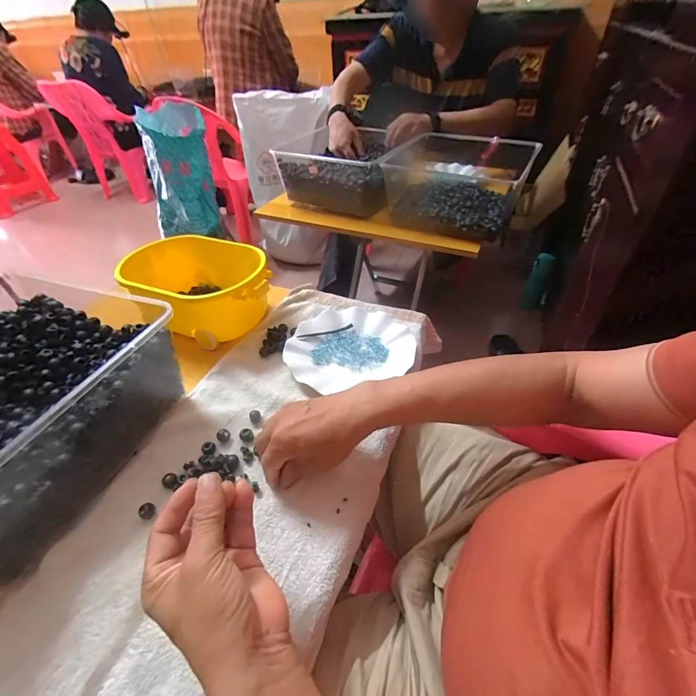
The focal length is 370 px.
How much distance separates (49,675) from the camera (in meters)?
0.30

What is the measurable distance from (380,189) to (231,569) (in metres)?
0.91

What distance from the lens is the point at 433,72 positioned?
4.168 feet

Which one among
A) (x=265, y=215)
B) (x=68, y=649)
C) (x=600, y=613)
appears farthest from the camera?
(x=265, y=215)

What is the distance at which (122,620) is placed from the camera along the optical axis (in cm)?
32.4

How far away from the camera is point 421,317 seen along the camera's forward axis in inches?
24.79

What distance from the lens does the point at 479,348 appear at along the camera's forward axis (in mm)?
1514

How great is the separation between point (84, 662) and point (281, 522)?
0.603ft

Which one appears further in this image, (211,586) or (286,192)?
(286,192)

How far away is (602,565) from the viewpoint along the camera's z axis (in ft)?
0.79

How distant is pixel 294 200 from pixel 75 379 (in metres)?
0.74

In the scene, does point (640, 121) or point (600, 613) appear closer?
point (600, 613)

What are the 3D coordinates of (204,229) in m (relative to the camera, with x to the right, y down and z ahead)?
(-0.610, -0.501, 1.573)

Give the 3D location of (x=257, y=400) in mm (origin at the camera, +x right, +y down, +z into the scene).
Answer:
(-122, 71, 497)

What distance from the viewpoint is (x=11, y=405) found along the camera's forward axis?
1.376ft

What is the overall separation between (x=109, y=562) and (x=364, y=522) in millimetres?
252

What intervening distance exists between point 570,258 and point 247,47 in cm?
159.8

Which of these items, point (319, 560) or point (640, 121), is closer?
point (319, 560)

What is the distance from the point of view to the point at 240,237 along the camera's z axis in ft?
6.68

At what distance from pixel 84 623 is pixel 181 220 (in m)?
1.53

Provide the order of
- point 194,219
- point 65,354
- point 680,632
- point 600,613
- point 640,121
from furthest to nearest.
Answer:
point 194,219 > point 640,121 > point 65,354 > point 600,613 > point 680,632

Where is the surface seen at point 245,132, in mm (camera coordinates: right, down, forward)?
(-381, -802, 1381)

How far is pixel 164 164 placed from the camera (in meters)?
1.34
